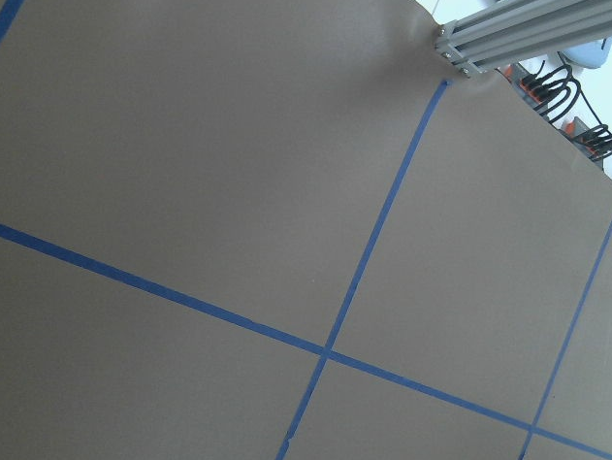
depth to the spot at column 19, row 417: 38.3 cm
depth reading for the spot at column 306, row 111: 46.9 cm
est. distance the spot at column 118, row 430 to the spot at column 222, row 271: 17.4 cm
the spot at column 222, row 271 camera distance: 44.7 cm
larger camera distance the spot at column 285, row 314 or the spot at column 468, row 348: the spot at column 468, row 348
